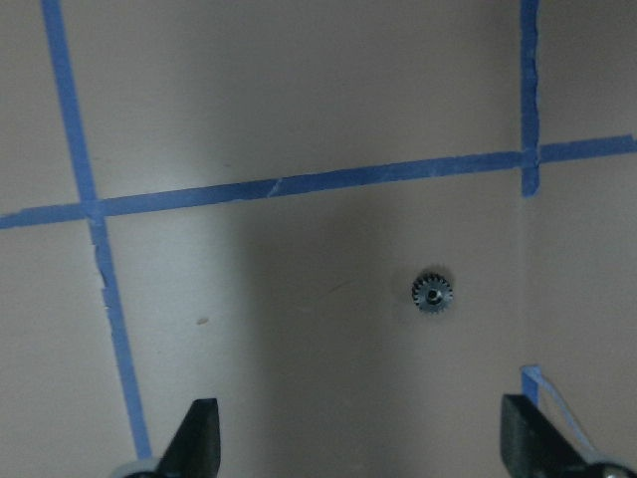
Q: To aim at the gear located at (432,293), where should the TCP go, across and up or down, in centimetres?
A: 5.1 right; 1.5 up
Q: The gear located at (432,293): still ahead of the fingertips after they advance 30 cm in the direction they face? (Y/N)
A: N
